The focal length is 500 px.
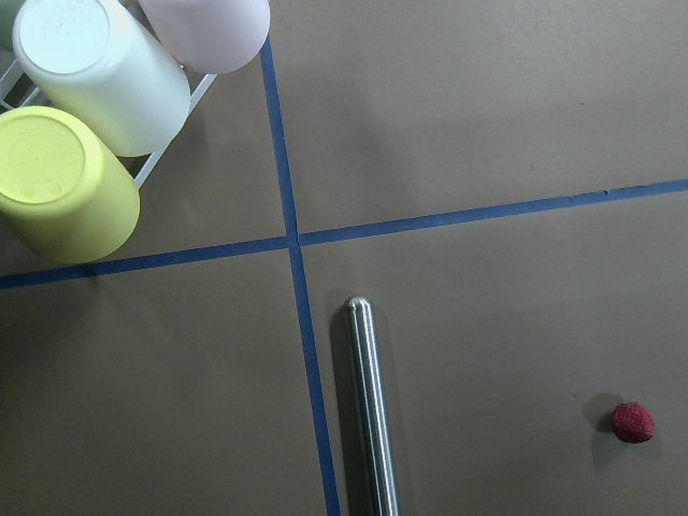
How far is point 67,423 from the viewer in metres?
0.373

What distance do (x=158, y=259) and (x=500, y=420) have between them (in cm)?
29.7

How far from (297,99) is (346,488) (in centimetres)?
30.9

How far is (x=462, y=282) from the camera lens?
40.3 centimetres

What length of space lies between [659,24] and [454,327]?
321 mm

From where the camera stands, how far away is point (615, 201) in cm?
41.7

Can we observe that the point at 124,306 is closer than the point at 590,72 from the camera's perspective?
Yes

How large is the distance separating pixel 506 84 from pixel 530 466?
0.311 metres

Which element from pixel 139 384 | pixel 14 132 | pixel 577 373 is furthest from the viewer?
pixel 577 373

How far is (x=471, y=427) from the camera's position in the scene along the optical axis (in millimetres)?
395

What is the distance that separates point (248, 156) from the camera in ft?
1.308

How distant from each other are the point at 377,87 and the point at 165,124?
183 mm

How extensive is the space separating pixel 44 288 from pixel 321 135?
244 millimetres

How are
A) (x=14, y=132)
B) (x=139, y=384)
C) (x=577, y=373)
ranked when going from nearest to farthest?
(x=14, y=132), (x=139, y=384), (x=577, y=373)

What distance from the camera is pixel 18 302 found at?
37.7cm

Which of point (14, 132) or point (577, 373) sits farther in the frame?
point (577, 373)

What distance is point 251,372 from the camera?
38.6 centimetres

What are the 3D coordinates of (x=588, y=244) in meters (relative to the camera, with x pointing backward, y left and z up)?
(-0.413, -0.201, 0.013)

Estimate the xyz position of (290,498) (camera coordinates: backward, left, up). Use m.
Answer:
(-0.381, 0.041, -0.181)

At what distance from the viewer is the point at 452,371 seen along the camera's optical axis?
0.397 meters

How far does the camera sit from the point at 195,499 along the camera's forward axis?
0.376 metres

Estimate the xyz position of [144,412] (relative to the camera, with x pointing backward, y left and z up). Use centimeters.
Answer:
(-37.8, 15.1, -11.5)

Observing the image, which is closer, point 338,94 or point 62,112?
point 62,112
